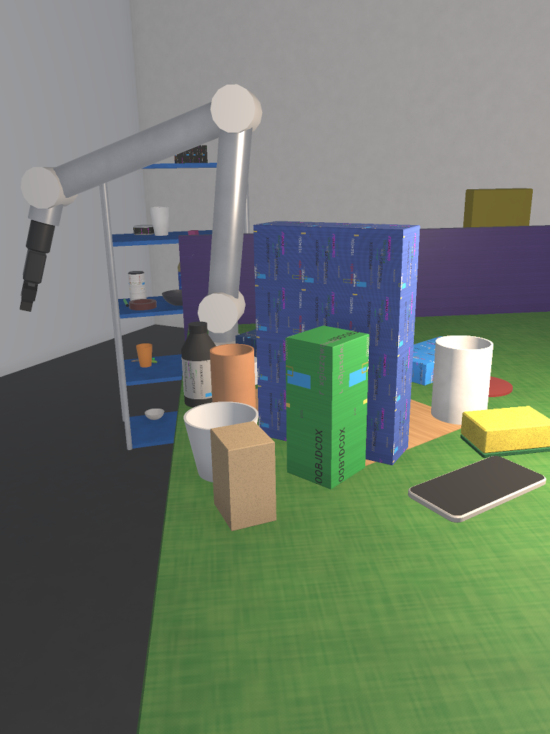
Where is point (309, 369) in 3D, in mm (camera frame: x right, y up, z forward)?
(39, -3, 703)

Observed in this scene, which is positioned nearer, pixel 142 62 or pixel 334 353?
pixel 334 353

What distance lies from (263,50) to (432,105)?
3.479ft

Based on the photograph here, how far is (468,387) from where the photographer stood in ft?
2.891

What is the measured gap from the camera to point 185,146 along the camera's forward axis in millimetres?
1139

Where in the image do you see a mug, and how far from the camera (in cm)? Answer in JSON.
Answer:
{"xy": [233, 373], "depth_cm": 89.2}

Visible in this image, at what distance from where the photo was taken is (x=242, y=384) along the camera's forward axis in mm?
901

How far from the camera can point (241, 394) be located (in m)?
0.905

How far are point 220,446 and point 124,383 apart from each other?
6.023 feet

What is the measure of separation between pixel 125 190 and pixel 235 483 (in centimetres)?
379.1

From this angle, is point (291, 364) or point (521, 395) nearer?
point (291, 364)

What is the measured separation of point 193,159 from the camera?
2.395m

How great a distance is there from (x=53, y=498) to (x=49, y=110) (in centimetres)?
237.0

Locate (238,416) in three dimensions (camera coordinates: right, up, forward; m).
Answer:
(-0.047, -0.063, 0.792)

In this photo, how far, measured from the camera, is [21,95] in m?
3.285

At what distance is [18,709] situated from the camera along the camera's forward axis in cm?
128.8

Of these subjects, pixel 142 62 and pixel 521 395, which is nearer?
pixel 521 395

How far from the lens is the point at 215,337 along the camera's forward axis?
1.222 meters
